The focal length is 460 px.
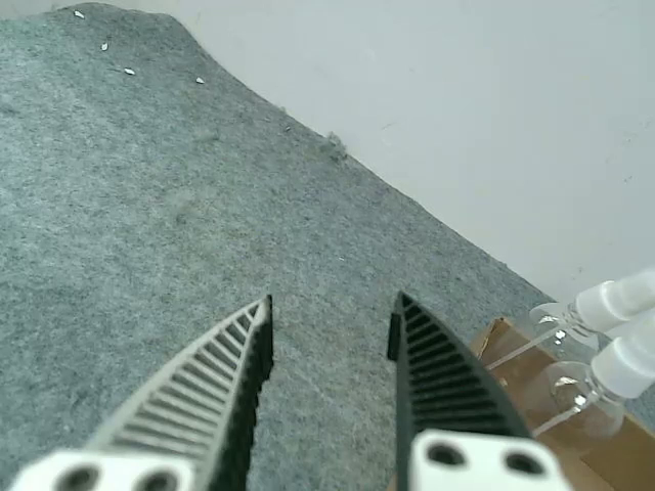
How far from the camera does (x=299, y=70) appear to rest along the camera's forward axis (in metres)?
0.493

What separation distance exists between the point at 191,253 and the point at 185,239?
0.038 feet

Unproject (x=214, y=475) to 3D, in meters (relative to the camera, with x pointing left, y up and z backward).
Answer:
(0.018, -0.035, -0.072)

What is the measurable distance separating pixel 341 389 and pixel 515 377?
0.322 feet

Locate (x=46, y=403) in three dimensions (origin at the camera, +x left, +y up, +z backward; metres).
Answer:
(0.124, -0.068, -0.205)

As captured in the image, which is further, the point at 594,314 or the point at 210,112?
the point at 210,112

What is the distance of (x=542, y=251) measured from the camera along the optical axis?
18.12 inches

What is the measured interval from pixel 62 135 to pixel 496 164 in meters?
0.368

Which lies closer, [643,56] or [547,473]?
[547,473]

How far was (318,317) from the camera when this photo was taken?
0.289 metres

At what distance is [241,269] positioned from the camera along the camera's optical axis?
29.3cm

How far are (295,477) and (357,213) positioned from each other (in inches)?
8.26

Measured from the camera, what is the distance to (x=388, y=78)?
461 mm

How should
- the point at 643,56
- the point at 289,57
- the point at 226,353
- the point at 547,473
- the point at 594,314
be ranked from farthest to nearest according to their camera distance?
the point at 289,57, the point at 643,56, the point at 594,314, the point at 226,353, the point at 547,473

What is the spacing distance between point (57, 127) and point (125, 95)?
67 mm

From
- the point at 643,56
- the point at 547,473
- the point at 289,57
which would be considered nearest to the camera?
the point at 547,473

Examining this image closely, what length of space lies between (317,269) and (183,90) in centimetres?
21.2

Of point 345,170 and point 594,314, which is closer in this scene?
point 594,314

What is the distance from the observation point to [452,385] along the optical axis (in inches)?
3.82

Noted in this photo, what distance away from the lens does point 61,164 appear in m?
0.300

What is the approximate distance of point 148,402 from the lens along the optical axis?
8.6cm

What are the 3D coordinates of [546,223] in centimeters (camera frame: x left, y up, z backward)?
(-21.2, 2.5, -45.0)

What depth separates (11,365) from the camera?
0.688ft
